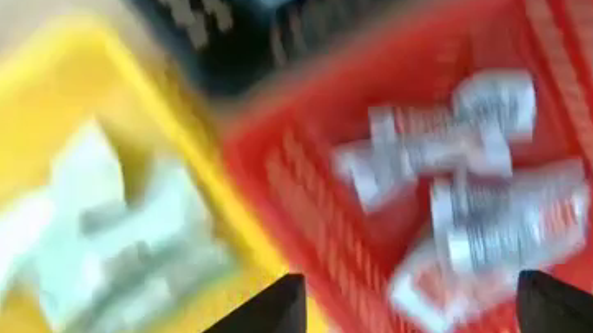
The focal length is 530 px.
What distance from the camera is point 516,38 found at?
17.7 cm

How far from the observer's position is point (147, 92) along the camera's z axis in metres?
0.138

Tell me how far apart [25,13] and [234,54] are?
3.23 inches

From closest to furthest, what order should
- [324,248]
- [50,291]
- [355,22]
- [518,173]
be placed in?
[355,22] → [324,248] → [518,173] → [50,291]

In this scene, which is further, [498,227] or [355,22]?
[498,227]

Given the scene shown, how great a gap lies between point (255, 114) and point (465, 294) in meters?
0.124

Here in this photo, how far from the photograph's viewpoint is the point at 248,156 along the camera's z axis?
0.476ft

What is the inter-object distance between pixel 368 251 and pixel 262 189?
7.0 cm

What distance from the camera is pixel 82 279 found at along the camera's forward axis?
8.08 inches

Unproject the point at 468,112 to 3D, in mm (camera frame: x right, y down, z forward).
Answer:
(60, -19, 180)

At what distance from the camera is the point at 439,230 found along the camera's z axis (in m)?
0.192

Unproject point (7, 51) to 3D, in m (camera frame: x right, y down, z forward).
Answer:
(-0.096, -0.038, 0.192)

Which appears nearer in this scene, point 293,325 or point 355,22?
point 293,325

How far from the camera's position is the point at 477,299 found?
0.210 meters

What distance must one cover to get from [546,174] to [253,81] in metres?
0.117

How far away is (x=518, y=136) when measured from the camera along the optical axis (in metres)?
0.188

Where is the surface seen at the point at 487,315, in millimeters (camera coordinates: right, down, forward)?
(81, 64, 216)

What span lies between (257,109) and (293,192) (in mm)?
35

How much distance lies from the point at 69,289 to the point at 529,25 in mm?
192

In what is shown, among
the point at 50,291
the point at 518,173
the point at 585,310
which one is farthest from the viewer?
the point at 50,291

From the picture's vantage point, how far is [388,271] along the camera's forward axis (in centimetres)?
20.4

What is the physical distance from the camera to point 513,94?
17.6 cm

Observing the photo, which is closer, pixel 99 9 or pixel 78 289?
pixel 99 9
